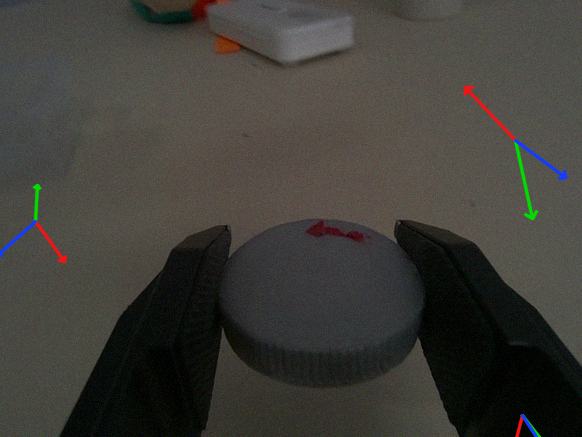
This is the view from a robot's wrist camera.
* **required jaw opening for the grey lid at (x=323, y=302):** 4.3 cm
